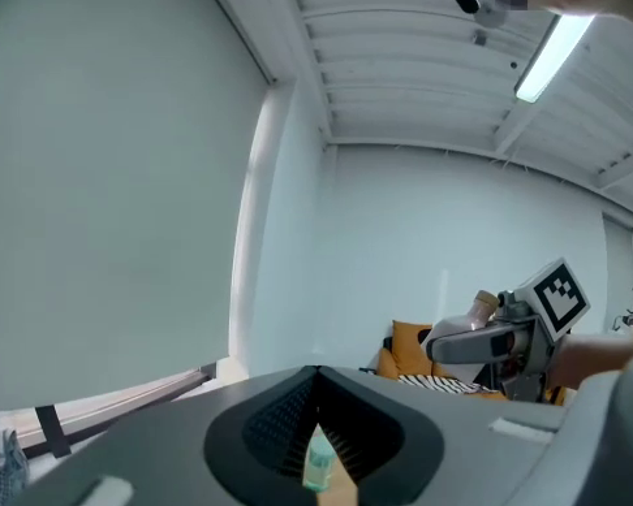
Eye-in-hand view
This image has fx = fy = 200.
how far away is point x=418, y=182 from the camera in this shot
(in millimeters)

1984 millimeters

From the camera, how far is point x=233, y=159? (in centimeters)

95 centimeters

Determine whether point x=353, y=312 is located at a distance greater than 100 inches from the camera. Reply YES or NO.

NO

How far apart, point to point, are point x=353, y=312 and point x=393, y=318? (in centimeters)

41 centimeters

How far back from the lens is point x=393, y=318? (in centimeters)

183 centimeters

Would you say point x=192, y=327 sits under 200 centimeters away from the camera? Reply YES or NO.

YES

